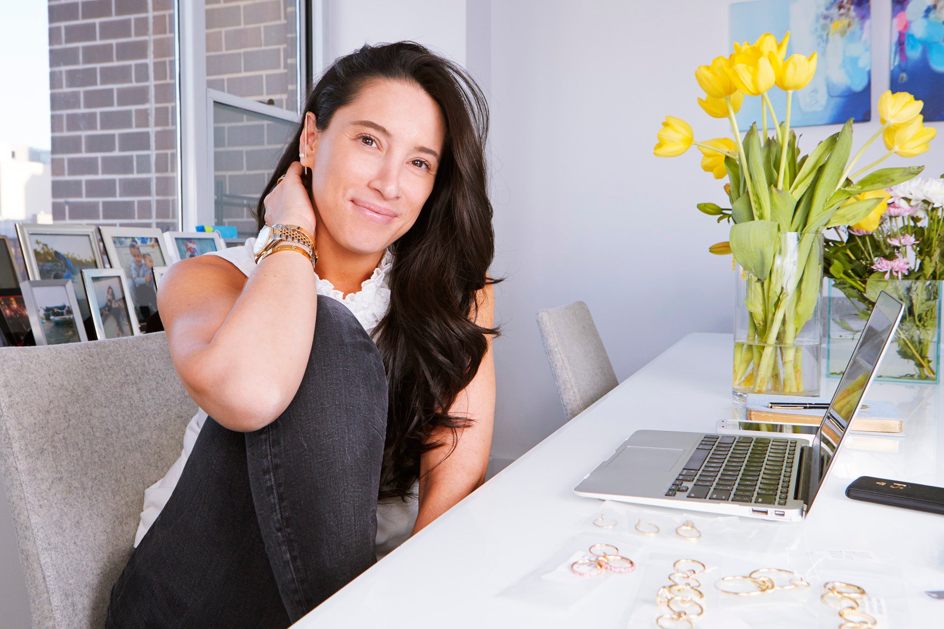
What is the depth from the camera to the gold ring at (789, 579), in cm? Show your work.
Edge pixels: (749, 576), (807, 581)
True span parallel to the image plane: about 4.3 cm
Span in the image = sqrt((807 - 749)^2 + (581 - 576)^2) = 58 px
Focal length: about 710 px
Depth = focal length * true span / span in the image = 710 * 4.3 / 58 = 52.6 cm
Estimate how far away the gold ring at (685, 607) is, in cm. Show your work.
Edge pixels: (668, 600), (703, 611)
True span parallel to the image plane: about 2.5 cm
Span in the image = sqrt((703 - 668)^2 + (611 - 600)^2) = 37 px
Depth = focal length * true span / span in the image = 710 * 2.5 / 37 = 48.0 cm
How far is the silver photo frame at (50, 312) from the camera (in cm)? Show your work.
Edge pixels: (45, 279), (61, 343)
True span parallel to the image plane: about 12.6 cm
Span in the image = sqrt((61 - 45)^2 + (343 - 279)^2) = 66 px
Depth = focal length * true span / span in the image = 710 * 12.6 / 66 = 135.5 cm
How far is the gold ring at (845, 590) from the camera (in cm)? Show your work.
Edge pixels: (824, 585), (865, 596)
True span parallel to the image plane: about 3.1 cm
Span in the image = sqrt((865 - 824)^2 + (596 - 585)^2) = 42 px
Depth = focal length * true span / span in the image = 710 * 3.1 / 42 = 52.4 cm
